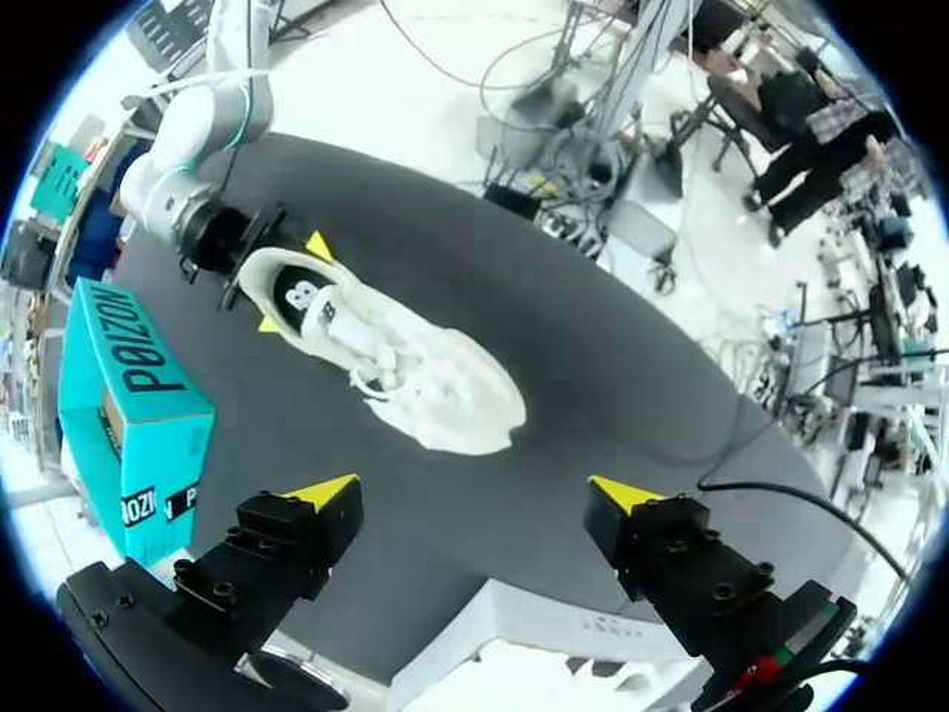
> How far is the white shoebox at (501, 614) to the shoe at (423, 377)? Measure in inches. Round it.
About 10 in, straight-line.
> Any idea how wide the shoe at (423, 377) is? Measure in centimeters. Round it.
8 cm
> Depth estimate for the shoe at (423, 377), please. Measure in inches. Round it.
9 in or so.
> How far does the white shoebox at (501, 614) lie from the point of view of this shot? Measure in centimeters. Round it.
It's 24 cm away.
